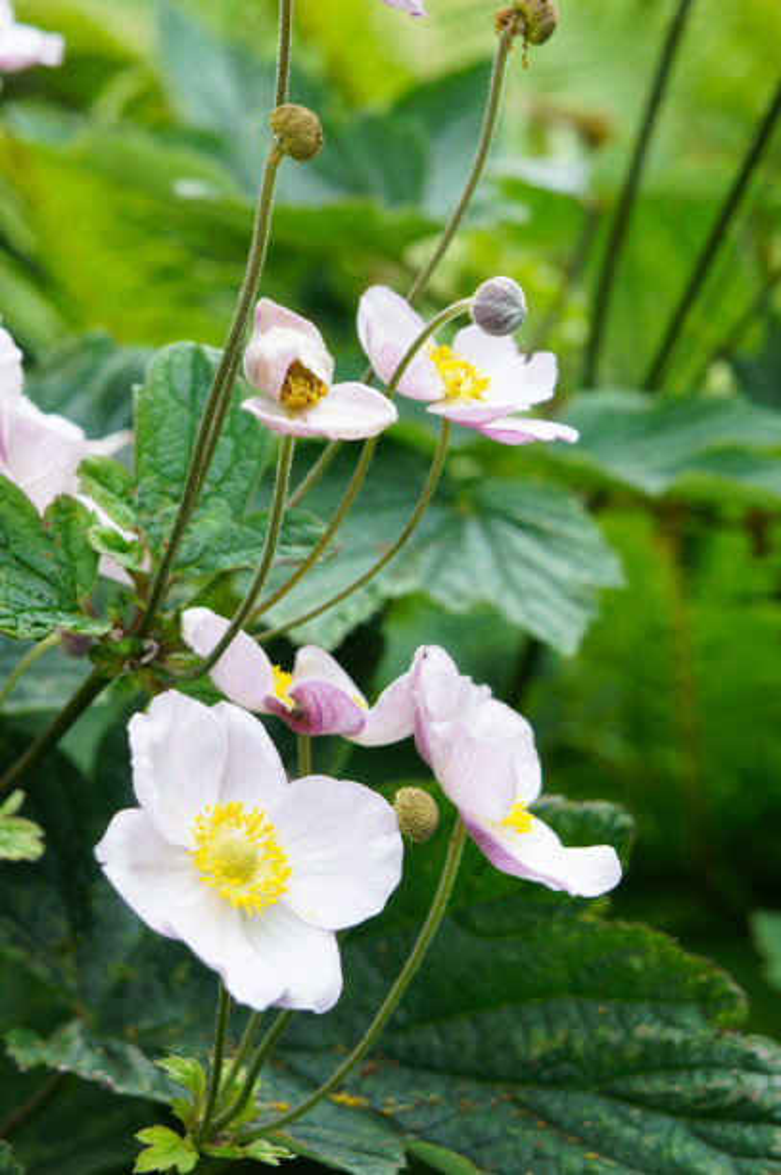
Across, is the yellow stamen ring at (240, 857) bigger than 0.96 cm? True or false?

true

Estimate the green plant stem at (217, 386)'s real width, not how big it looks in the image. Give it in cm.

~0.3 cm

Which object is longer along its longest side, the green plant stem at (217, 386) or the flower petal at (545, 857)?

the green plant stem

the depth at the green plant stem at (217, 386) (cm)?

~34.5 cm

Work out how far the green leaf at (177, 440) is from the camera's viewpoint. Give it in cm.

~40.4 cm

